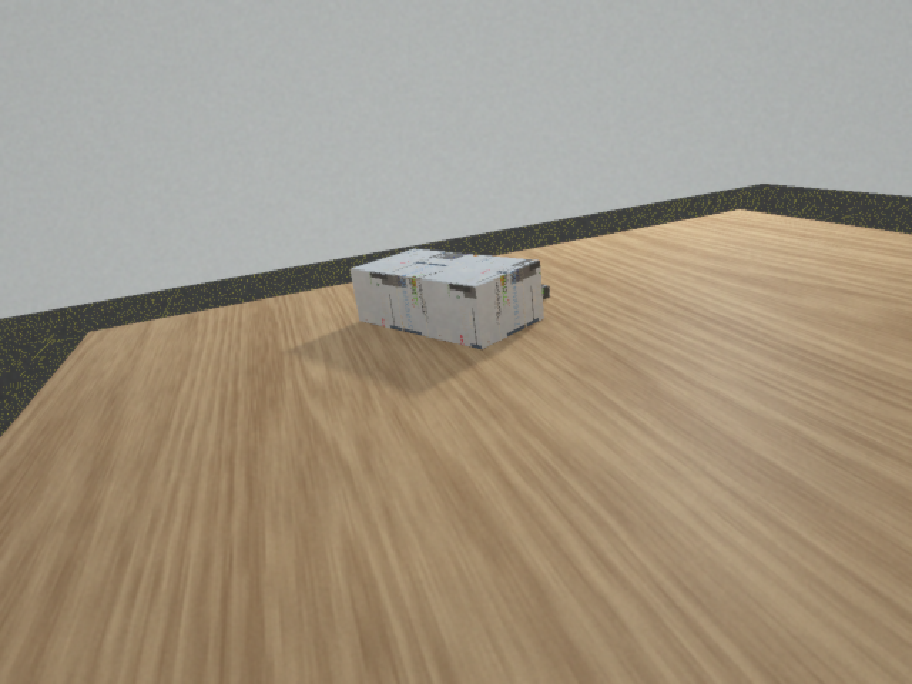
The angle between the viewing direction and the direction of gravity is 70°.
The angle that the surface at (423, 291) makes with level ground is 90°.
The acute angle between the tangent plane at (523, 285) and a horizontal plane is 90°.
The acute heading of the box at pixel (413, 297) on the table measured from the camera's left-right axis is 44°.
